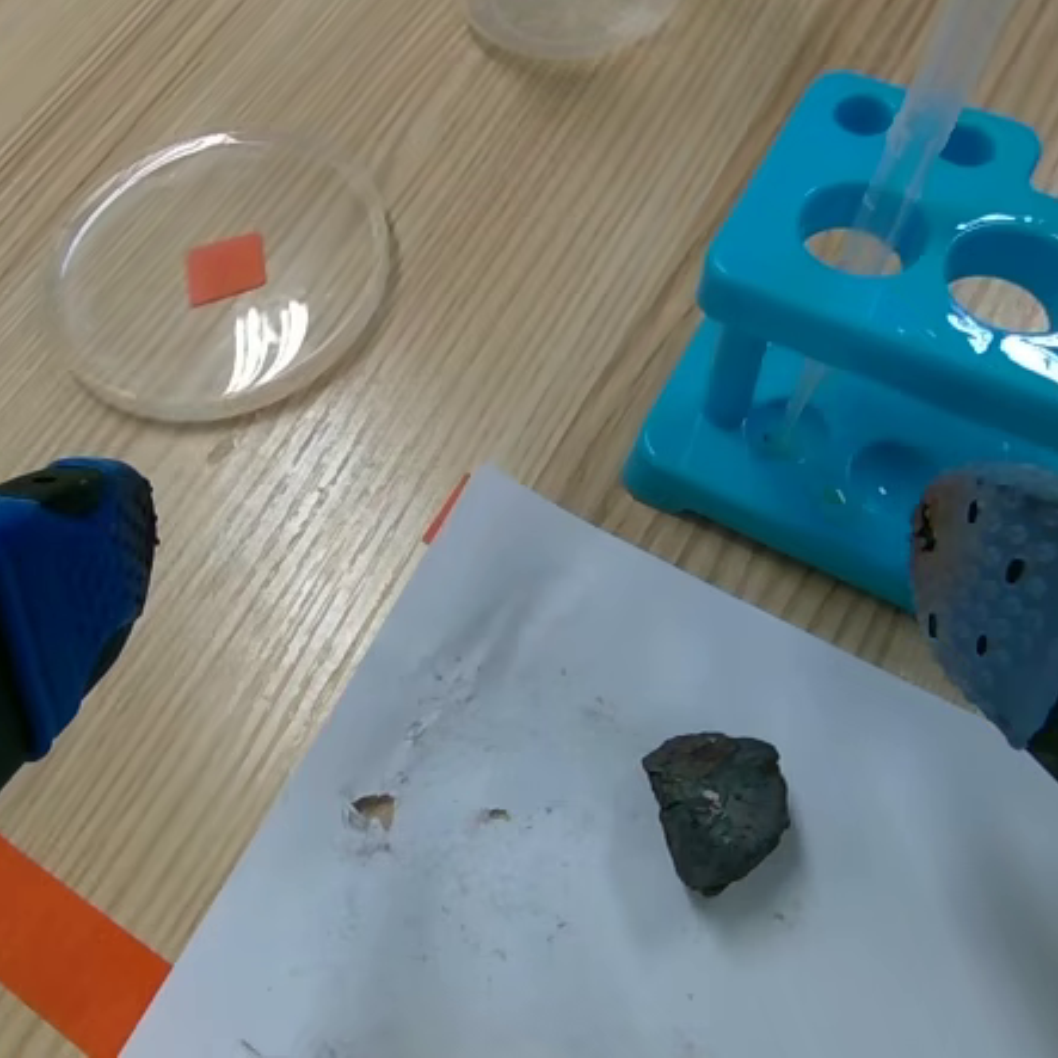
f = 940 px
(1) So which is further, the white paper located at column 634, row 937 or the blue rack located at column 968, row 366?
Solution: The white paper, it's more distant.
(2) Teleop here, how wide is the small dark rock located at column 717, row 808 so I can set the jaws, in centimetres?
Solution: Around 2.2 cm across.
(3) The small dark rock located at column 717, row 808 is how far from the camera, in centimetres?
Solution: The camera is 15.8 cm from the small dark rock located at column 717, row 808.
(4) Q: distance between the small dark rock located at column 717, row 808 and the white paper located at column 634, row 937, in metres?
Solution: 0.030 m or so.
